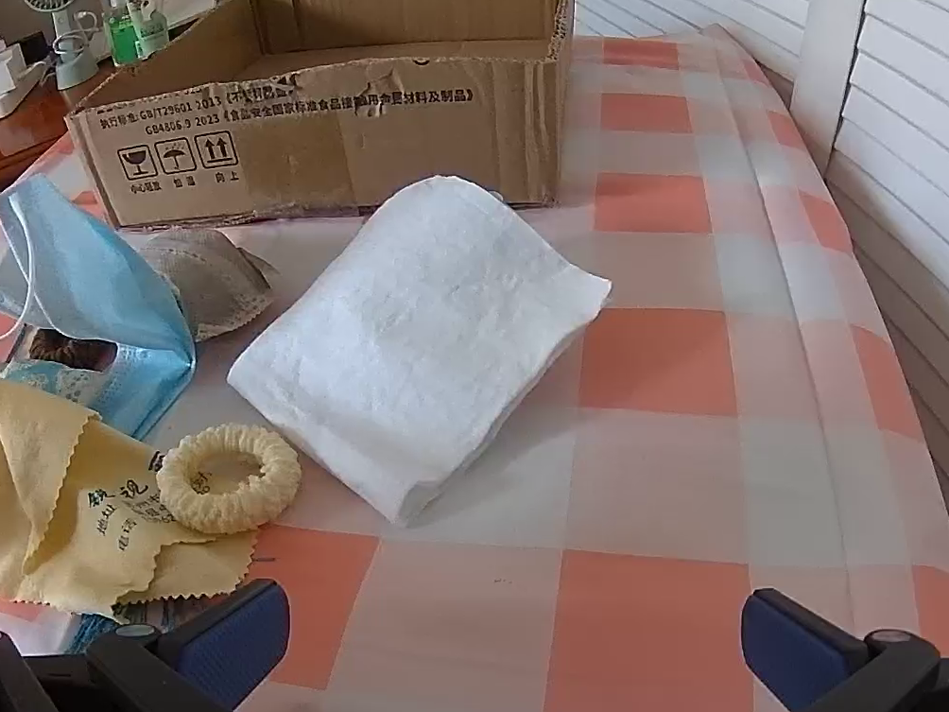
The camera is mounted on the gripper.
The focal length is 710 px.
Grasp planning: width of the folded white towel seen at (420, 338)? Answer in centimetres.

11.1 centimetres, roughly.

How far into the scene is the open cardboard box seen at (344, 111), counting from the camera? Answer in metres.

The depth is 0.287 metres.

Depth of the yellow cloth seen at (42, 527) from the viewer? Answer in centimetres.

I'd estimate 20.0 centimetres.

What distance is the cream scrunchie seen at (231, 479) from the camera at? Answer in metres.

Its depth is about 0.221 metres.

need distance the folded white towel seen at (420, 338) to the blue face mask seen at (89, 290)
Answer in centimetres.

12.3 centimetres

